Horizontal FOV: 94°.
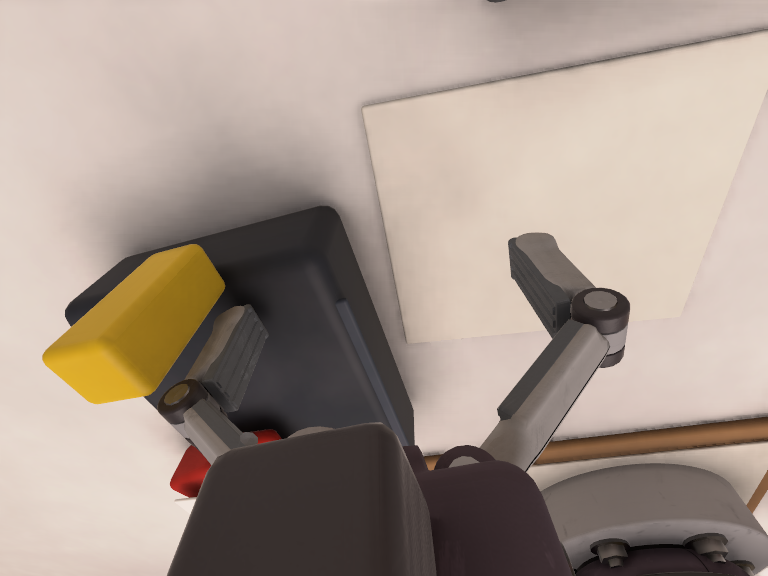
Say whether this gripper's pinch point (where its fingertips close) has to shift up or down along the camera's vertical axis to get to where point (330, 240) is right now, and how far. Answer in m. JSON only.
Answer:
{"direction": "up", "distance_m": 0.019}

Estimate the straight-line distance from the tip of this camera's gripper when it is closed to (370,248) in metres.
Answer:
0.055

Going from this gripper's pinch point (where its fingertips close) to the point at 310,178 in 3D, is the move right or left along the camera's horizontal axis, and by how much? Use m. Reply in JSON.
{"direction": "left", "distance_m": 0.031}

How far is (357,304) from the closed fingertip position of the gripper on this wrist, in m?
0.034

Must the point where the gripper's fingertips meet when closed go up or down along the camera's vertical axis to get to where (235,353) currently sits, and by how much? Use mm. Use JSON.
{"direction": "down", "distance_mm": 21}

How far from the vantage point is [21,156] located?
161 millimetres

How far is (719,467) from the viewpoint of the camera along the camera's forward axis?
0.261 meters

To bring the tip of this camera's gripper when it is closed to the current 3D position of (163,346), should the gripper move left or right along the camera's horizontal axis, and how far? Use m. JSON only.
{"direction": "left", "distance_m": 0.057}

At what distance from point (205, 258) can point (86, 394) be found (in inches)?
1.96

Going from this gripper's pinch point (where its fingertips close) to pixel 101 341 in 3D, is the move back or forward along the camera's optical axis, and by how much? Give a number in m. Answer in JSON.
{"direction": "back", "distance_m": 0.047}

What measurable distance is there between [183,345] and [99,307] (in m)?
0.023

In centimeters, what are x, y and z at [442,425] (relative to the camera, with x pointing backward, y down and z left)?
(-26.4, 10.1, -4.3)

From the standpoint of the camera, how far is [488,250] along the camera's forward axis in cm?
17.5

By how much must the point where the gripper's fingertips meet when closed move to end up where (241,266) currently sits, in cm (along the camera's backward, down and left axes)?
(-0.5, -0.8, 5.1)

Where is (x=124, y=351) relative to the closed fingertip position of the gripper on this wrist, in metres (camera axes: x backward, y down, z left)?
(0.044, 0.015, 0.060)

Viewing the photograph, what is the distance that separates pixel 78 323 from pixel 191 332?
0.026 meters

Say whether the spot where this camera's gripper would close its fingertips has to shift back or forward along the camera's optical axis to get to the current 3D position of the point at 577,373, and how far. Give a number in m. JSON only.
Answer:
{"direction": "back", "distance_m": 0.054}

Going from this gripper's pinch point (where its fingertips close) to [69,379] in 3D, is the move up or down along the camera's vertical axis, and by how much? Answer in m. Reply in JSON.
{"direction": "down", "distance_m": 0.022}

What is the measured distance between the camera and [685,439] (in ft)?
0.818

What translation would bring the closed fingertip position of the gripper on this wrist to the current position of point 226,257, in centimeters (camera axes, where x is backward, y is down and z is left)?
(-1.2, -1.2, 6.0)
